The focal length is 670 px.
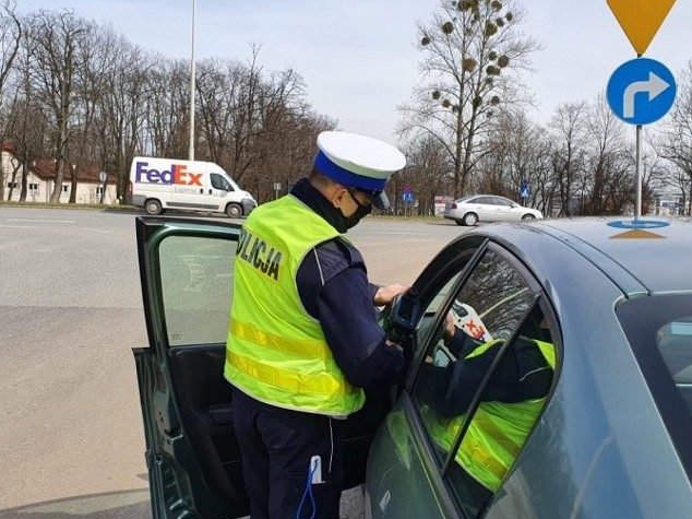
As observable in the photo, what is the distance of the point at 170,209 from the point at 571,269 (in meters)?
28.2

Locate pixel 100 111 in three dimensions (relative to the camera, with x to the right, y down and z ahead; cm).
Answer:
(-2016, -1210, 5656)

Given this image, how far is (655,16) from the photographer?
5.59 meters

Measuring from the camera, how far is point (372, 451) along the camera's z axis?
2.27 meters

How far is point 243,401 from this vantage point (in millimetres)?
2255

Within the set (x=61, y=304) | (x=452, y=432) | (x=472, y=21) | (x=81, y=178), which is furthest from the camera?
(x=81, y=178)

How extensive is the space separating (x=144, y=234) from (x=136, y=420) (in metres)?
2.59

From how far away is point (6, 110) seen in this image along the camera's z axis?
54741 mm

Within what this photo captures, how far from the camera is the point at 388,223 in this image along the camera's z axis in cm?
2774

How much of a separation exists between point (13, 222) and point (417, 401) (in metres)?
20.6

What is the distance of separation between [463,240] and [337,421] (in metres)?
0.83

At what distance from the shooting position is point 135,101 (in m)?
58.4

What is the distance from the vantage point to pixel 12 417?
15.5ft

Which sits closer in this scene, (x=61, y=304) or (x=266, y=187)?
(x=61, y=304)

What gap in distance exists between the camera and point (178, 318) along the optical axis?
272 cm

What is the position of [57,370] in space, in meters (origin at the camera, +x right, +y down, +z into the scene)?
(-2.48, 0.96, 5.83)

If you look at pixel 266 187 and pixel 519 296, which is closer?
pixel 519 296

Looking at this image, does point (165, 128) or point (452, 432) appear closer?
point (452, 432)

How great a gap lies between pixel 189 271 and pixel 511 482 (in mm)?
1863

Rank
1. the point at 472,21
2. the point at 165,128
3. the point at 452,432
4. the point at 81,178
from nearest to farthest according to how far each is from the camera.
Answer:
1. the point at 452,432
2. the point at 472,21
3. the point at 165,128
4. the point at 81,178

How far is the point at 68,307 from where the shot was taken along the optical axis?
8.49 m

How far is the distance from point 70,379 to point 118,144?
5685cm

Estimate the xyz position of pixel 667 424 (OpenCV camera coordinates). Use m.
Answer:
(0.51, 0.26, 1.04)
